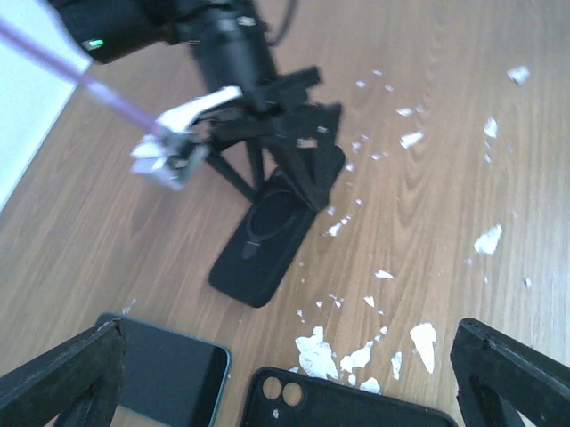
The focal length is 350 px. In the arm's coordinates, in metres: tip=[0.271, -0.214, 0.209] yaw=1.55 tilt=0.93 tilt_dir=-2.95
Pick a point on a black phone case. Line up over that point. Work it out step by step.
Black phone case: at (329, 404)
Spot straight below the gripper: (360, 370)
Error right in the picture ≈ -0.024 m
Error up in the picture ≈ -0.022 m
Picture right, in the arm's axes = (cos(yaw), sin(yaw)) = (cos(1.55), sin(1.55)) = (0.021, 1.000)
Picture up, in the arm's axes = (-sin(yaw), cos(yaw)) = (-1.000, 0.021)
Move = error right · picture right + error up · picture up = -0.024 · (0.021, 1.000) + (-0.022) · (-1.000, 0.021) = (0.021, -0.024) m
New position = tip + move = (0.271, -0.214) + (0.021, -0.024) = (0.292, -0.238) m
Length of the move = √(0.021² + (-0.024)²) = 0.032 m
Lined up already (within 0.02 m)? 0.032 ≥ 0.02, so no
